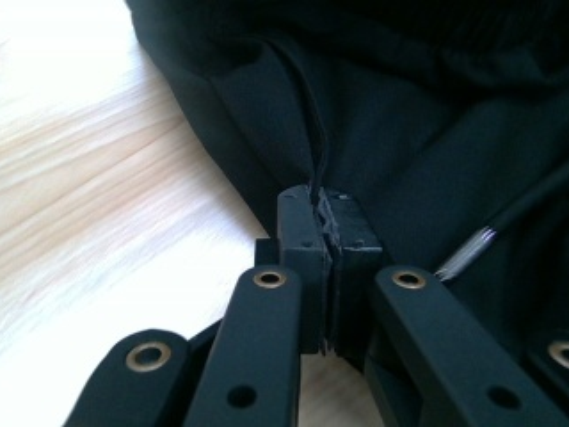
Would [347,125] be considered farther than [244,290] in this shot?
Yes

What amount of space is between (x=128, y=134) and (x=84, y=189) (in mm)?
26

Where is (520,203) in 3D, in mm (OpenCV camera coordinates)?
(79, -3, 131)

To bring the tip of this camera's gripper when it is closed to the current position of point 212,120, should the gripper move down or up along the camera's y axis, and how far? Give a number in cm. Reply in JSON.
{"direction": "up", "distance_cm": 3.4}

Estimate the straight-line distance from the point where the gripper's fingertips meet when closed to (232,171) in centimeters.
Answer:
3.2

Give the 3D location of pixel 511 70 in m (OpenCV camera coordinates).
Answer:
(0.098, -0.062, 0.169)

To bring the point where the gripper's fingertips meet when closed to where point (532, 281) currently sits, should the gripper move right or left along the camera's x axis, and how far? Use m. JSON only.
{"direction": "right", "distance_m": 0.070}

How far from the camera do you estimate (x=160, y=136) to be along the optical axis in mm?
139

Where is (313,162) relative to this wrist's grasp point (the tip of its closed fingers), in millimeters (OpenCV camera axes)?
(2, -18, 8)

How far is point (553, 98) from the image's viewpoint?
171 millimetres

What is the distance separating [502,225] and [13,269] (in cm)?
15.2

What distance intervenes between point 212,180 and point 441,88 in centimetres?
10.9

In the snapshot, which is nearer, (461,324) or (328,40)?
(461,324)

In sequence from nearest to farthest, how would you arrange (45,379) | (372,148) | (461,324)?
1. (461,324)
2. (45,379)
3. (372,148)

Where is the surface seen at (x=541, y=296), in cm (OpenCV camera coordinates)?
(7.8, 2.5, 11.8)

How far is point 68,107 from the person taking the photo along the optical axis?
0.137 m

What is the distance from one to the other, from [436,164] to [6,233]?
0.473 feet

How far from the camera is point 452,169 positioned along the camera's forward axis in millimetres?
140

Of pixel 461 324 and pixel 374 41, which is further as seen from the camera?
pixel 374 41

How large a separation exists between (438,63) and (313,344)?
0.139 metres

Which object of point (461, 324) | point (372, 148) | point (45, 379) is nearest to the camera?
point (461, 324)

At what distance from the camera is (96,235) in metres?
0.120

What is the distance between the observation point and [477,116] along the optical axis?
15.9 centimetres

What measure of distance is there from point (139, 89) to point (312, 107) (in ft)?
0.217

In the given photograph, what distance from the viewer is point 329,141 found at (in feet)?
0.453

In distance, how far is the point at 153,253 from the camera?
0.396ft

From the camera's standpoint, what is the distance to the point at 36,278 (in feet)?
0.366
